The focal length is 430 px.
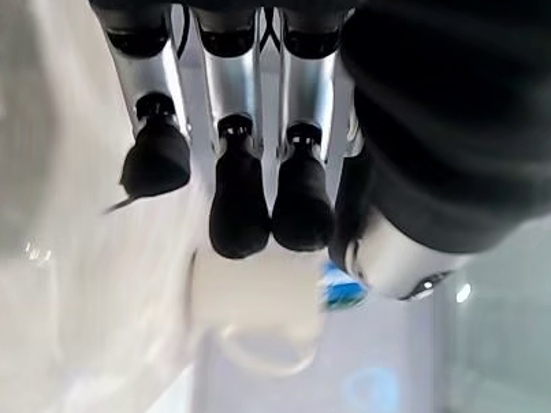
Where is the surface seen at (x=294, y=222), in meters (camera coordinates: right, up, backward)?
(0.005, -0.005, -0.120)

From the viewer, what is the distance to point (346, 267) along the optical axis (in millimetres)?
133

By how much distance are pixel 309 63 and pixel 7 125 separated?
0.087m

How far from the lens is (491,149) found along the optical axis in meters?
0.062

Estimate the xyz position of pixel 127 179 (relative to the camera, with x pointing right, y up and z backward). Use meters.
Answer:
(-0.041, 0.007, -0.118)

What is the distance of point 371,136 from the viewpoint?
78 millimetres

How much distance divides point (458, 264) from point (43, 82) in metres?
0.132

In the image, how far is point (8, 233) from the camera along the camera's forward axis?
125mm

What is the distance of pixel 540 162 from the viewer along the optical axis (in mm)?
62

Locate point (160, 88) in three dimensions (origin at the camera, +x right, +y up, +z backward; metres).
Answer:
(-0.033, 0.034, -0.122)

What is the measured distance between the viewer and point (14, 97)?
120 millimetres

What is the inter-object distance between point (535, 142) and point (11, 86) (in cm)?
12.7

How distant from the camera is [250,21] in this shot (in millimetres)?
114

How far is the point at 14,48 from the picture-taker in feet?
0.387

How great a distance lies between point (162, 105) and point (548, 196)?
10.0cm

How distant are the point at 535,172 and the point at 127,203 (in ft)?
0.651

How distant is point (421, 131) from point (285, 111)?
8.1 centimetres

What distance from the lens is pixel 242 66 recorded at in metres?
0.129
